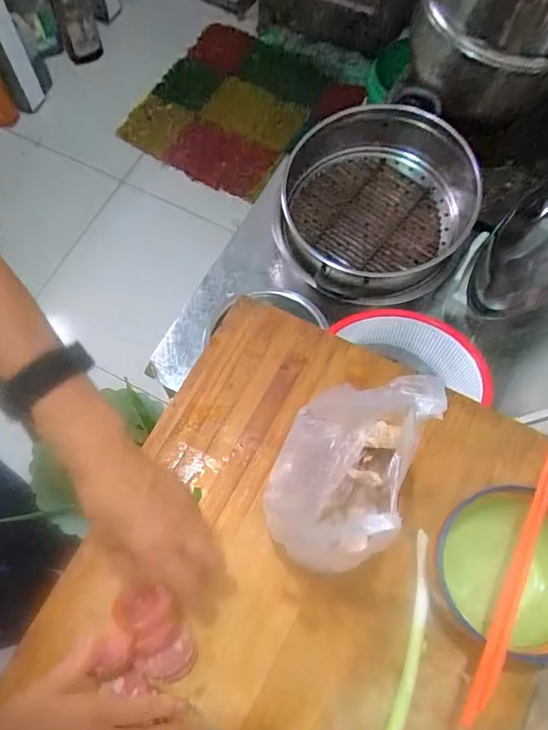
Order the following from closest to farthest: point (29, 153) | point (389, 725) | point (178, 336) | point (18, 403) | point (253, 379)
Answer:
point (18, 403) → point (389, 725) → point (253, 379) → point (178, 336) → point (29, 153)

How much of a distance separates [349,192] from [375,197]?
51mm

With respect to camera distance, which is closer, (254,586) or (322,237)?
(254,586)

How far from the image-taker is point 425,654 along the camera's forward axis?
381mm

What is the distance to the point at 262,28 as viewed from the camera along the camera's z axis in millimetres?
1756

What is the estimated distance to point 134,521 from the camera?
0.298 m

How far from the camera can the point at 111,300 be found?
1726 mm

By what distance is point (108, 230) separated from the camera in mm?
1637

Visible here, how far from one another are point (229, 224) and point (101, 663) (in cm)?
133.2

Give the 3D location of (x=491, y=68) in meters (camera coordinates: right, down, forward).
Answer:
(0.349, -0.466, 0.912)

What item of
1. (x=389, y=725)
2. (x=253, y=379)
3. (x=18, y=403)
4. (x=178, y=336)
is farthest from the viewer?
(x=178, y=336)

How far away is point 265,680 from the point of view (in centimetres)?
35.8

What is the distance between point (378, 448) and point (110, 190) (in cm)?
145.4

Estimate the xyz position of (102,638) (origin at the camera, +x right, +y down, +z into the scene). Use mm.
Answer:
(-156, 248, 350)

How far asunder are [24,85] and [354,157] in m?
1.135

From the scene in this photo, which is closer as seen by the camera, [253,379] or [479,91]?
[253,379]

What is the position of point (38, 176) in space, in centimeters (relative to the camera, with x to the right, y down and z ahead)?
(-79.5, -59.7, 158.8)

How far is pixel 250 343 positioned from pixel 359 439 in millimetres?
197

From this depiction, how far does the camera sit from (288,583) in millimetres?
396

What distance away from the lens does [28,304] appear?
0.987 feet

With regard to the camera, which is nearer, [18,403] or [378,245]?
[18,403]

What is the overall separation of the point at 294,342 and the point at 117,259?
4.412ft

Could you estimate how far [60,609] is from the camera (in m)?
0.369
